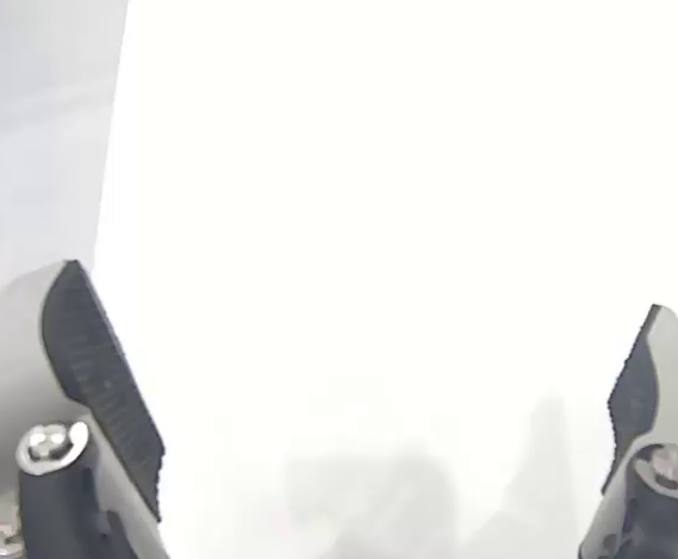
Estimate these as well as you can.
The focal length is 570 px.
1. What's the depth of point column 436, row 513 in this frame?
17.5 cm
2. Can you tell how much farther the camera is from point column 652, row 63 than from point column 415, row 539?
8.7 cm
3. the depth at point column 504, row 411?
18.8 cm
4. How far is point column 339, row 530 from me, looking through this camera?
17.7 cm
